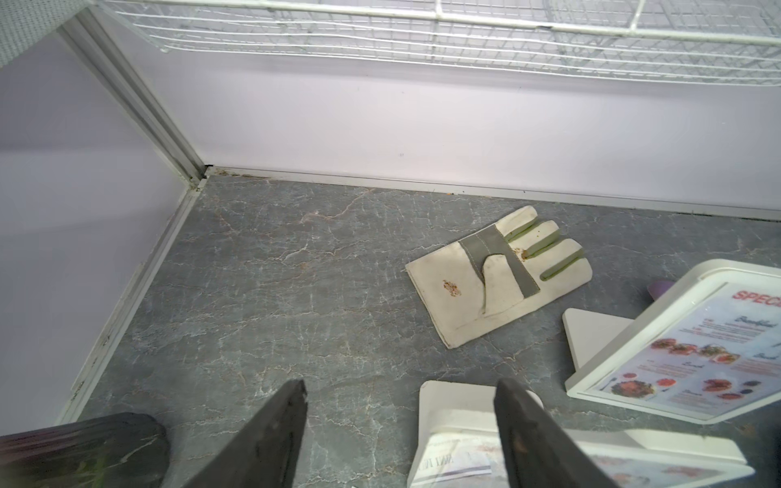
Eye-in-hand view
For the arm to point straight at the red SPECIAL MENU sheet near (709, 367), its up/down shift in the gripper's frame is 130mm down.
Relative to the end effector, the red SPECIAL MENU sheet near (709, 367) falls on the right.
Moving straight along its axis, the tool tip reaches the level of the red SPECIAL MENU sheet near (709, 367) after 118mm.
